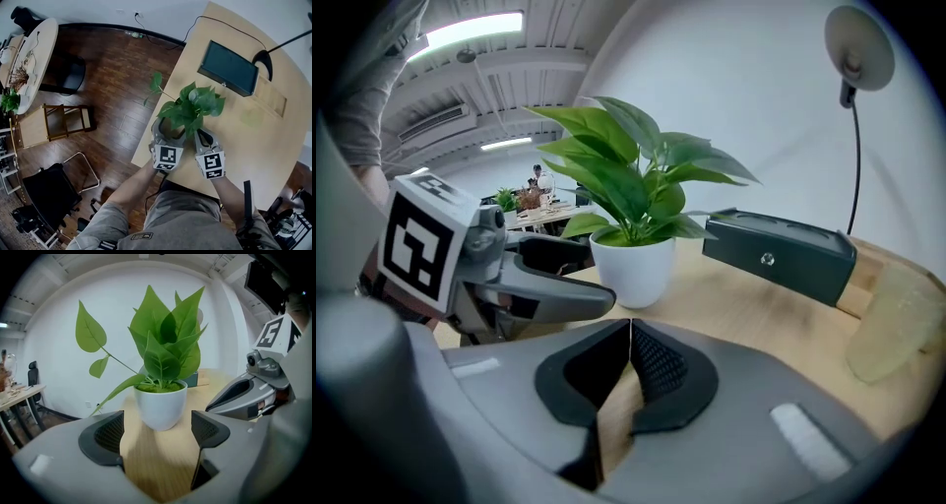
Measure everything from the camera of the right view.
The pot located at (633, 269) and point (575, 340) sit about 8 cm from each other.
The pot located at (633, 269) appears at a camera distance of 14 cm.
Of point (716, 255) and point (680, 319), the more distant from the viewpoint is point (716, 255).
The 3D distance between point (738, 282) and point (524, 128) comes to 517 cm.
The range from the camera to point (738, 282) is 18 cm.
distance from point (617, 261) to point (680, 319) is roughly 9 cm
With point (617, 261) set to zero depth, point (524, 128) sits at 266 cm.
